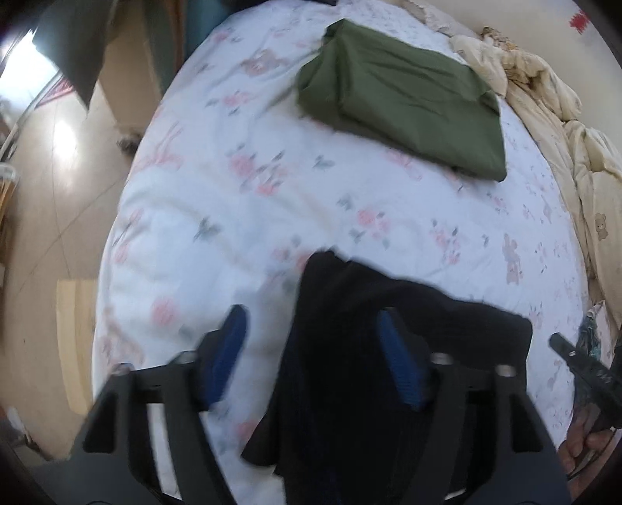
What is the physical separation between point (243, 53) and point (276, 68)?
0.051m

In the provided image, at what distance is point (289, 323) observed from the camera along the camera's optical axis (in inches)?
6.15

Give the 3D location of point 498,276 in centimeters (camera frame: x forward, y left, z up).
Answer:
(23.4, -23.6, -3.4)

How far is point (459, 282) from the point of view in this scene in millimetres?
211

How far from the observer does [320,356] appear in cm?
14.2

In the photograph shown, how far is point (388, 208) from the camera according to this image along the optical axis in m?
0.212

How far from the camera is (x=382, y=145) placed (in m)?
0.237

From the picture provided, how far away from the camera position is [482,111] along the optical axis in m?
0.234

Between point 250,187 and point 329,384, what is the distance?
6.05 inches

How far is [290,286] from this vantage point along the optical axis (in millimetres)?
165

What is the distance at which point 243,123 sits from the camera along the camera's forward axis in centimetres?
19.7

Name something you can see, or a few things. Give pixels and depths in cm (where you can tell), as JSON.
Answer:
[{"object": "floral bed sheet", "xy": [272, 175], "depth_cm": 18.9}, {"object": "cream quilt", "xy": [564, 127]}]

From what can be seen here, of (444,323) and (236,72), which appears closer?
(444,323)

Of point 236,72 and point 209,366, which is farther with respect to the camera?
point 236,72

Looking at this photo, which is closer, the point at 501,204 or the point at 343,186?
the point at 343,186

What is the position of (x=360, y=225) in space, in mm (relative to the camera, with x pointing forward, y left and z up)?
(197, -40, 20)

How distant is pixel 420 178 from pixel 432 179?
21 millimetres

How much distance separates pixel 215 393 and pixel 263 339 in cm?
8.2
